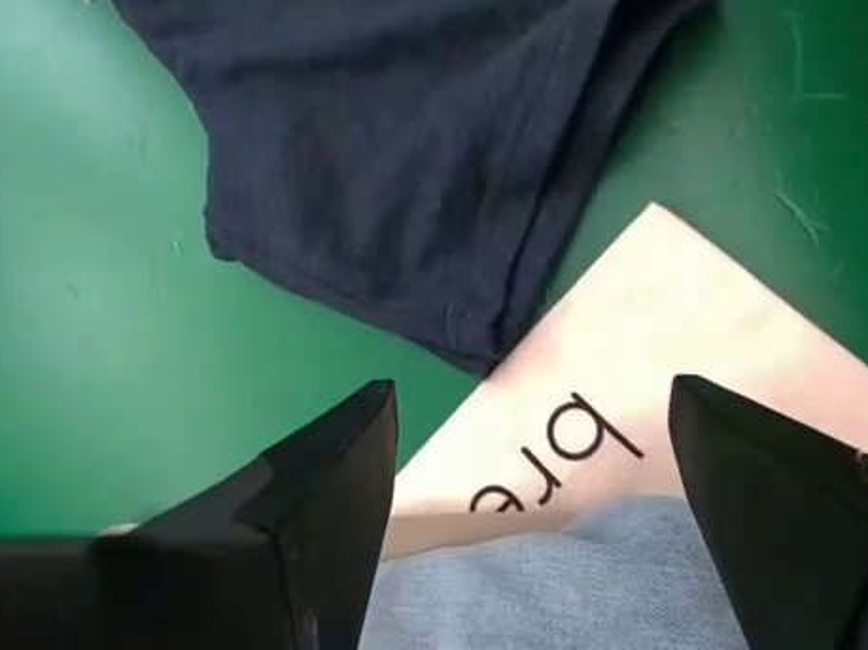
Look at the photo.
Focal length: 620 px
1. How far should the hand move laterally to line up with the light blue cloth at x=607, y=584?
For the light blue cloth: 24 millimetres right.
2. Along the approach vector, what's the offset from the TCP to the light blue cloth?
22 millimetres forward.
3. The light blue cloth: how far above or below the gripper axis, as the wrist camera sees it?
The light blue cloth is 60 millimetres down.
